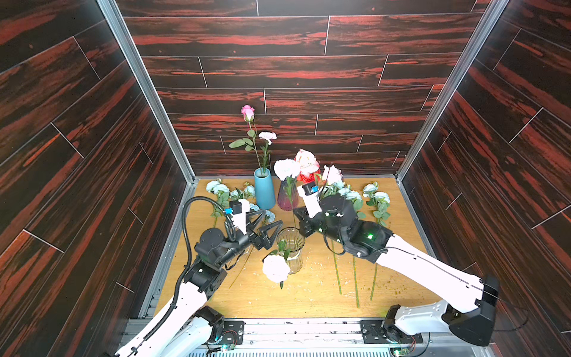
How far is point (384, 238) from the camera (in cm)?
47.9
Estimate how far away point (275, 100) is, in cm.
90.1
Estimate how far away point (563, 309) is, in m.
0.529
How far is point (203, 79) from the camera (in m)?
0.846
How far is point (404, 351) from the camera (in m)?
0.697
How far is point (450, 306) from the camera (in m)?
0.497
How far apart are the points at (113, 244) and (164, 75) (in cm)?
64.3
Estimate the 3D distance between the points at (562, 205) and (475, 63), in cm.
55.5
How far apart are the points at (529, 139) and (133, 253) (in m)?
1.291
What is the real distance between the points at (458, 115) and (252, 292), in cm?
104.5
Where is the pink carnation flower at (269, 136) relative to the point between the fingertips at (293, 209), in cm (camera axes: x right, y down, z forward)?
-9.1, -28.9, 20.8
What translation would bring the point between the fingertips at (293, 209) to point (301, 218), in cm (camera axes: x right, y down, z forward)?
1.4, 1.8, -10.6
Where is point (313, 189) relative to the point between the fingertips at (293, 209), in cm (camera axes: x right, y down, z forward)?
4.6, -5.8, -12.3
